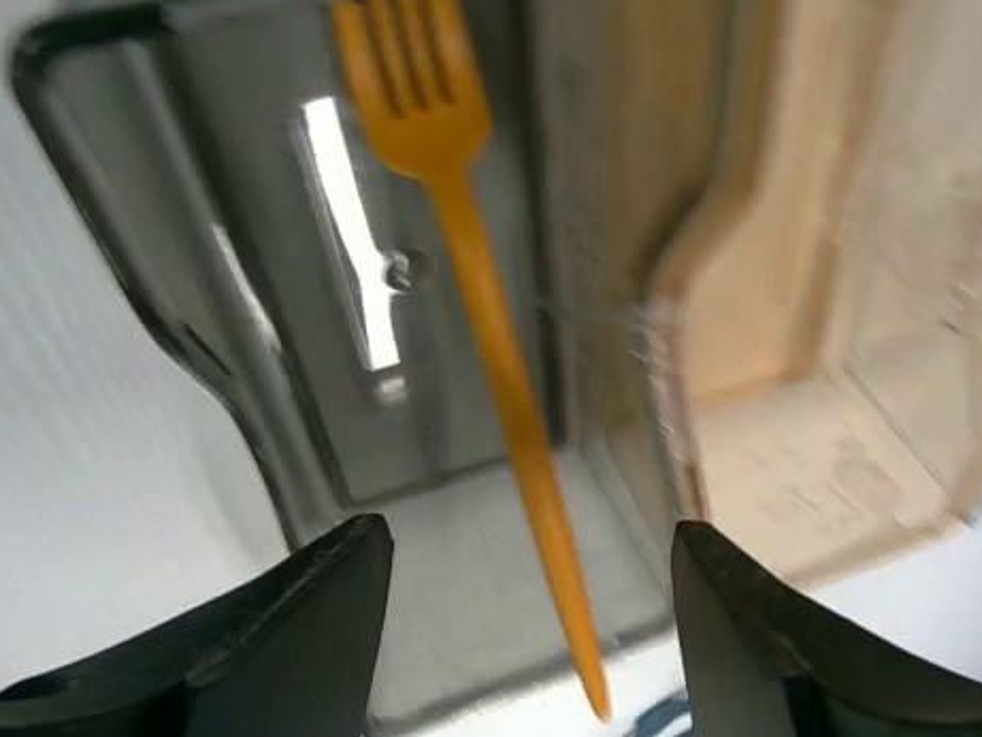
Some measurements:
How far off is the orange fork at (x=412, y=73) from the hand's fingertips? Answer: Around 3.3 inches
